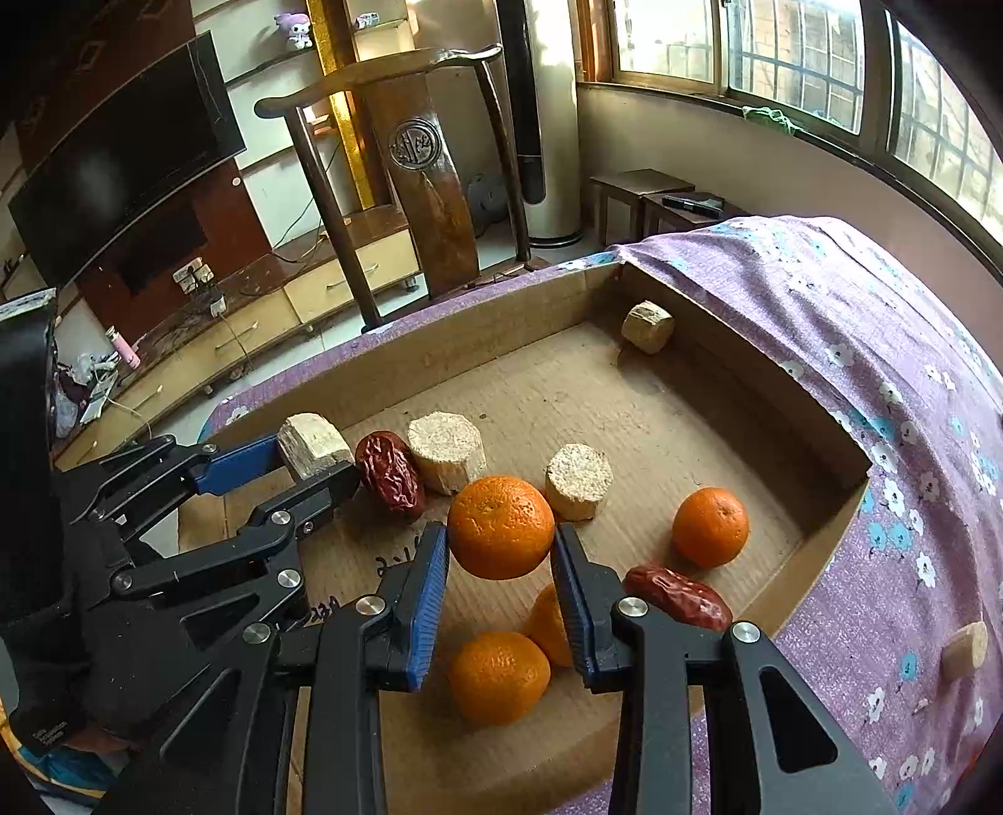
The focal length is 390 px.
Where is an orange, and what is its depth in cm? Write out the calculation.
Position in the image: (499, 525)
Edges: (447, 527), (554, 527)
Size in the image = 554 - 447 = 107 px
Physical size ≈ 3.2 cm
Depth = focal length * physical size / size in the image = 390 * 3.2 / 107 = 11.7 cm
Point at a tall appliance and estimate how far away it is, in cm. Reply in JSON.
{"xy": [545, 114], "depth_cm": 123.5}
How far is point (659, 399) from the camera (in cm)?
20.3
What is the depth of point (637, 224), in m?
1.192
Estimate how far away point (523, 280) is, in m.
0.285
